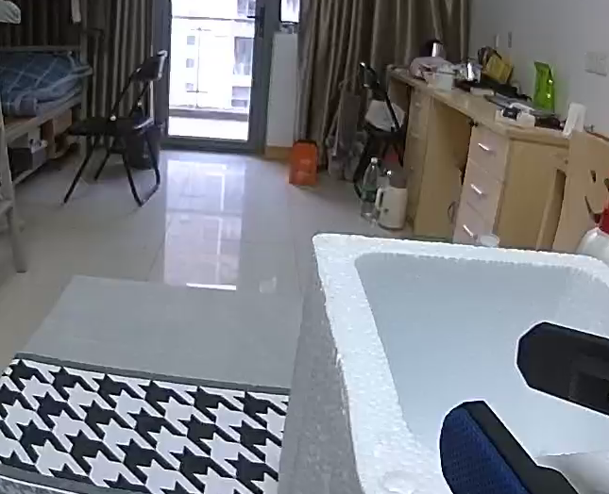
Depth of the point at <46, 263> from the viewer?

217.3 centimeters

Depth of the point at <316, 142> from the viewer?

384.2 centimeters

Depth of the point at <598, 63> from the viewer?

216.7 centimeters

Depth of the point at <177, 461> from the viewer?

35.2 centimeters

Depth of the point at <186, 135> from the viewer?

400.5 centimeters

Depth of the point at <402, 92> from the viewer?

340.2 centimeters

